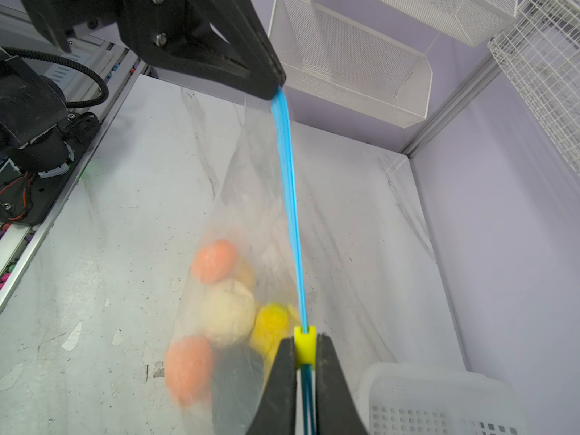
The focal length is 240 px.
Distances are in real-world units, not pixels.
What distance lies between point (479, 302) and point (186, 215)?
581mm

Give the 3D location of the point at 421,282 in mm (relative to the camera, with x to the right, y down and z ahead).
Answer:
(282, 129, 511)

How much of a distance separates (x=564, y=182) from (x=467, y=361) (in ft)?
1.15

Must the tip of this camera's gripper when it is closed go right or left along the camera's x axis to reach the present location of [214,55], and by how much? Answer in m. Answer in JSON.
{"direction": "left", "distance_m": 0.046}

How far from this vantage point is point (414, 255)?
1.771 feet

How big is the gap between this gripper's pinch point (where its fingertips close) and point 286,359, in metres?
0.02

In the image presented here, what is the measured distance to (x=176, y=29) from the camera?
132mm

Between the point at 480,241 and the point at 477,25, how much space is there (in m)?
0.37

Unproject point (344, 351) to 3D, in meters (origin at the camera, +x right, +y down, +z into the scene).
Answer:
(0.090, 0.205, 0.403)

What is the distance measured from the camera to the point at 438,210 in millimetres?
608

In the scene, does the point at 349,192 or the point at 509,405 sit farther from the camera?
the point at 349,192

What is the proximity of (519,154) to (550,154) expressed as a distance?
0.161 ft

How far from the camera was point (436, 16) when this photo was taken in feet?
1.13

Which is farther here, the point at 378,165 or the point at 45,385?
the point at 378,165

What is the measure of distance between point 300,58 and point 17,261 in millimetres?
549

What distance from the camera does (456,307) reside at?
51.7cm

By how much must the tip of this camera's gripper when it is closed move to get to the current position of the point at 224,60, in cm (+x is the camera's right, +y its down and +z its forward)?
(-4.0, -13.0, 4.0)

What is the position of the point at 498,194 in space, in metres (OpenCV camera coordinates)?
(0.424, -0.043, 0.472)

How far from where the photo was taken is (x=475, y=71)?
0.53 m

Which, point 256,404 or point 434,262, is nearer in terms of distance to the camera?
point 256,404

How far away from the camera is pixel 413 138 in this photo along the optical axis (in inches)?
27.33

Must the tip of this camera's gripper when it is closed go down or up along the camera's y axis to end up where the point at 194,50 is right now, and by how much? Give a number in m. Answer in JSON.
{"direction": "up", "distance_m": 0.136}

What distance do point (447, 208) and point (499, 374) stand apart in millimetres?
324

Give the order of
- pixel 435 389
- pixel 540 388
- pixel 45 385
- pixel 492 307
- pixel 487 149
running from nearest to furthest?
pixel 45 385 → pixel 435 389 → pixel 540 388 → pixel 492 307 → pixel 487 149

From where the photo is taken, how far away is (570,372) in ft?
1.10

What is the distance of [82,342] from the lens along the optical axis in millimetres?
317

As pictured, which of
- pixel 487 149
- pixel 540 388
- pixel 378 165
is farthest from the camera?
pixel 378 165
